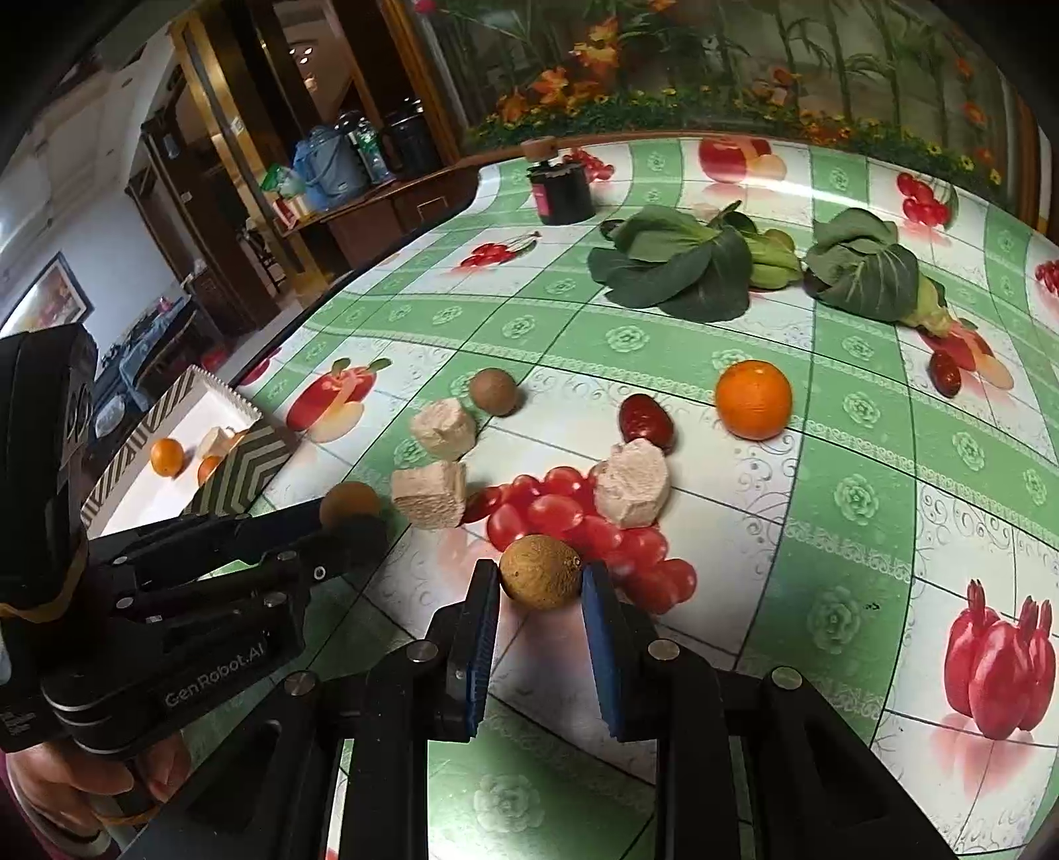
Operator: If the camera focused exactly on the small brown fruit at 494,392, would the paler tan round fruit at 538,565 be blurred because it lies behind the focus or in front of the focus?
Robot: in front of the focus
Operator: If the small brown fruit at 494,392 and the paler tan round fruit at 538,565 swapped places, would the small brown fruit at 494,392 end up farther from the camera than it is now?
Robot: no
